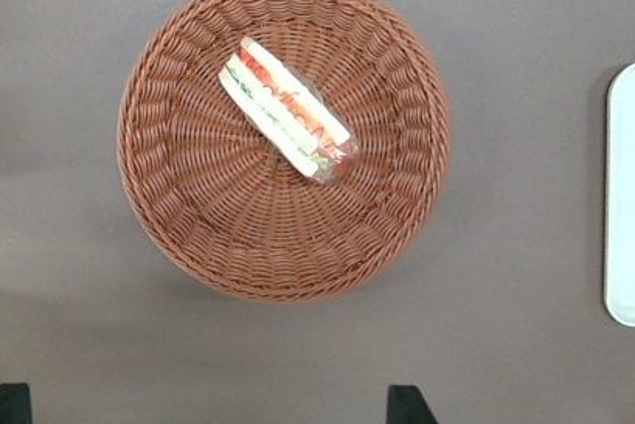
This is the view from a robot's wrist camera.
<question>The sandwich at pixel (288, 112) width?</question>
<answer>Close to 5.2 cm.</answer>
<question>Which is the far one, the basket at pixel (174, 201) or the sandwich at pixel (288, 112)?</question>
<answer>That's the basket.</answer>
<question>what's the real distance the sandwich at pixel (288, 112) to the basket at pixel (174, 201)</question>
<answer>Roughly 16.3 cm.</answer>
